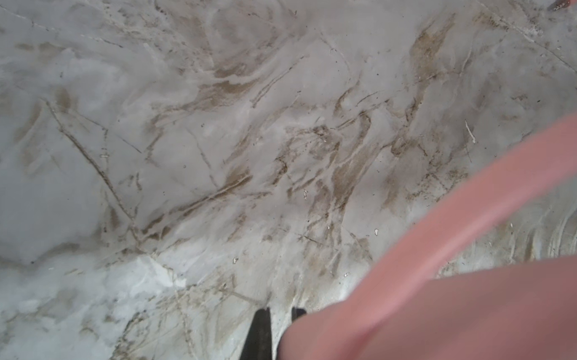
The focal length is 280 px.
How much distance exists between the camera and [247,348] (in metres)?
0.079

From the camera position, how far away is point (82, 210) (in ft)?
0.591

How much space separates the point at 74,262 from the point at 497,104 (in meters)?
0.331

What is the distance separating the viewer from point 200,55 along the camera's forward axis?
19.8cm

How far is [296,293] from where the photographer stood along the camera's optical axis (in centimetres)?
20.0

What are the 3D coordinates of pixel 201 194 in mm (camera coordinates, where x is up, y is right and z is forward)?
(-9, -60, 193)

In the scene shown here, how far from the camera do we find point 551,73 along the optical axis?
24.8 cm

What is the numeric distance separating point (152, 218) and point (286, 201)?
8.9 cm

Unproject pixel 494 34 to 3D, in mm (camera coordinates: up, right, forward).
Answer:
(116, 176, 240)

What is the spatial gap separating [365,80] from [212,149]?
126mm

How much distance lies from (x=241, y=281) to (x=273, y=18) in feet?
0.587

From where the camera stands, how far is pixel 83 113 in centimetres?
18.3

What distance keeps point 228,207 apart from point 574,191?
28.7 centimetres

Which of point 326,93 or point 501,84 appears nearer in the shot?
point 326,93

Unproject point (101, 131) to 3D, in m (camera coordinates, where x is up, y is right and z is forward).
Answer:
(0.030, -0.123, 0.184)

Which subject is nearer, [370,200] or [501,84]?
[370,200]

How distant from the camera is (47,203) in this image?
17.7 cm

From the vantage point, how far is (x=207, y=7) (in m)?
0.200

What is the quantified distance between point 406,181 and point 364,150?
0.039 metres

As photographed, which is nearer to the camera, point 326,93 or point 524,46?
point 326,93

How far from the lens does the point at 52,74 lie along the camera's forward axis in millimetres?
181
